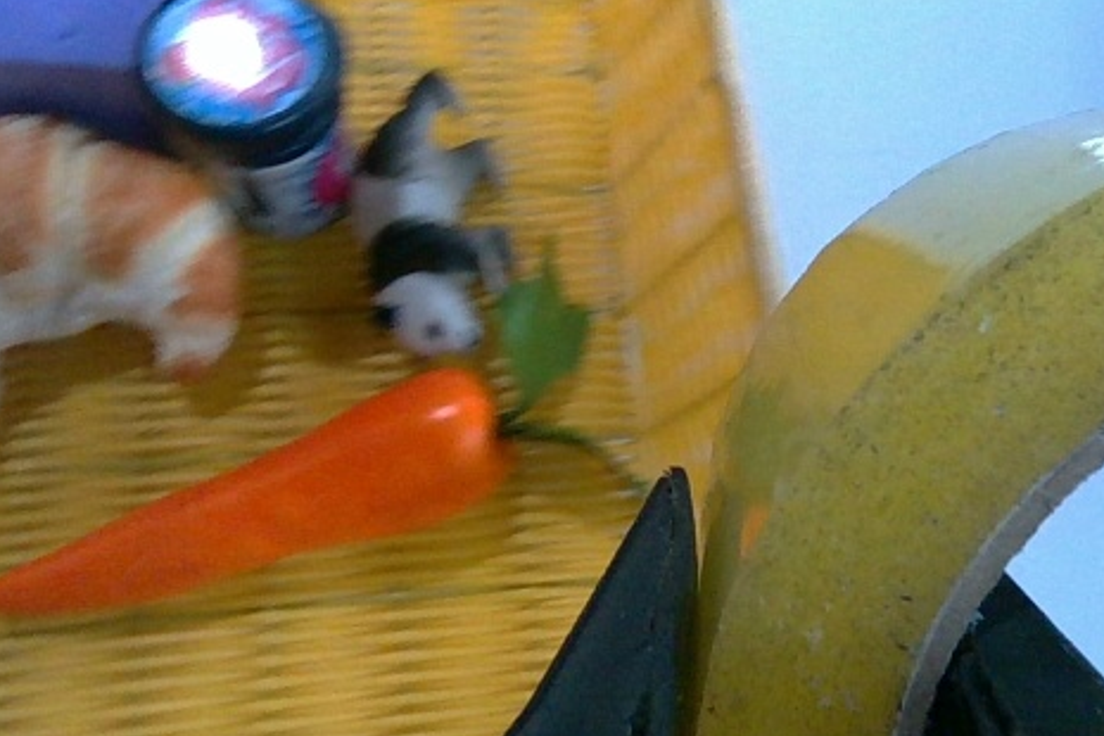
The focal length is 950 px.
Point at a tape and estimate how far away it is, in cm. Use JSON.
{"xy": [1098, 269], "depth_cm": 6.3}
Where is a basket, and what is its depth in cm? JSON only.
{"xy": [300, 708], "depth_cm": 25.6}
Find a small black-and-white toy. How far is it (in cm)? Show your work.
Pixel: (411, 184)
Opposite edges: (414, 86), (444, 352)
Span in the image = sqrt((444 - 414)**2 + (352 - 86)**2) = 268 px
Real span ~ 8.0 cm
Distance from the camera = focal length * real span / span in the image = 950 * 8.0 / 268 = 28.4 cm
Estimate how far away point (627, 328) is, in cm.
30.8
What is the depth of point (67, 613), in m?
0.253
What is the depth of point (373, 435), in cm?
24.8
